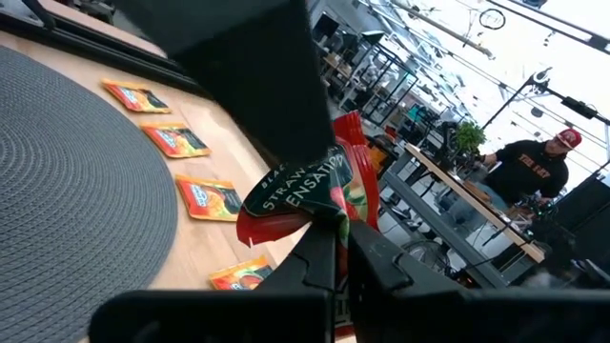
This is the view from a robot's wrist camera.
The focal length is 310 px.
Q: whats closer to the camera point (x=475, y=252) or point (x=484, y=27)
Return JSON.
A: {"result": "point (x=475, y=252)"}
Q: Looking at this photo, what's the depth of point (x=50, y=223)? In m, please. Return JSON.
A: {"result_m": 0.21}
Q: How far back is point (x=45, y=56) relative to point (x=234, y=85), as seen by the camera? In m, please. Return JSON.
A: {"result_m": 0.29}
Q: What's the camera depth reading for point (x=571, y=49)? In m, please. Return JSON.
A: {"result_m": 3.15}
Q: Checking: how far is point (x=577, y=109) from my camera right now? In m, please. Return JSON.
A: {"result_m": 2.94}
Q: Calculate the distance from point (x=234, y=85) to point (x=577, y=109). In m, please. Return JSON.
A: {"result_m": 3.94}
